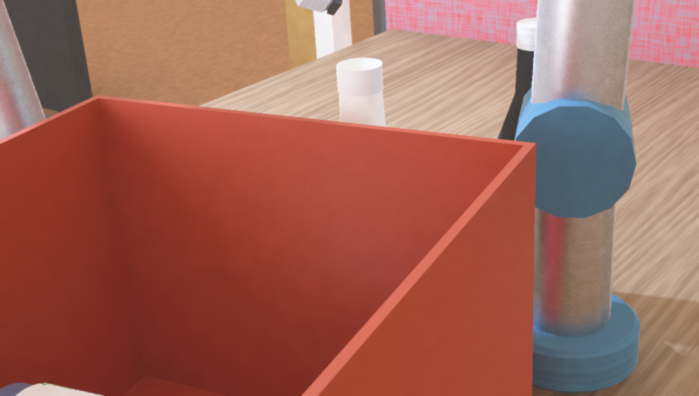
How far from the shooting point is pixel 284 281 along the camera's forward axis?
2.099 feet

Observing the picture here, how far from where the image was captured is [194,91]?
11.551 feet

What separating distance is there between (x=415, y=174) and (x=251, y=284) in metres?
0.153

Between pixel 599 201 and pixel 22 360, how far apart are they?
1.246 ft

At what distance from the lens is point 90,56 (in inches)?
159.48

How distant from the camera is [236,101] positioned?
1.344 meters

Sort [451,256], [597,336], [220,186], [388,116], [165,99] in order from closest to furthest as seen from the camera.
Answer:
1. [451,256]
2. [220,186]
3. [597,336]
4. [388,116]
5. [165,99]

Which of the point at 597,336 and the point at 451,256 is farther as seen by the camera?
the point at 597,336

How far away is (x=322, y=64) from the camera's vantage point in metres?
1.485

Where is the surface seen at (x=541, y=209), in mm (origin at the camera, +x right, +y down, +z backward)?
(129, 8, -666)

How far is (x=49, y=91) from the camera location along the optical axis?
3.380m

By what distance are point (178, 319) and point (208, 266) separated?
58mm

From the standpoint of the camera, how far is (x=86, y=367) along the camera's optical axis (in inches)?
26.64

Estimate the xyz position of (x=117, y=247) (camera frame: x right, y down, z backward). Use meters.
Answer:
(-0.162, 0.034, -0.689)

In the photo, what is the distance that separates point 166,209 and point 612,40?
0.308 m

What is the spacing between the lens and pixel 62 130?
0.625 metres

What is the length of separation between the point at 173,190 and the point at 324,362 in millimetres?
151

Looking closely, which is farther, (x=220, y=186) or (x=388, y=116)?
(x=388, y=116)

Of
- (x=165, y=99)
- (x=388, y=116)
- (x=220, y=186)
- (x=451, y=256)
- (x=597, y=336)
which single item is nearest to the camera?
(x=451, y=256)

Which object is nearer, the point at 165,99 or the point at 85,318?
the point at 85,318

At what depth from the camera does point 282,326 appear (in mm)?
656

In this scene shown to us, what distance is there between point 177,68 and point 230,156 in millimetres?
3280

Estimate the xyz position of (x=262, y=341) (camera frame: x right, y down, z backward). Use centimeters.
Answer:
(-5.9, 9.8, -67.0)
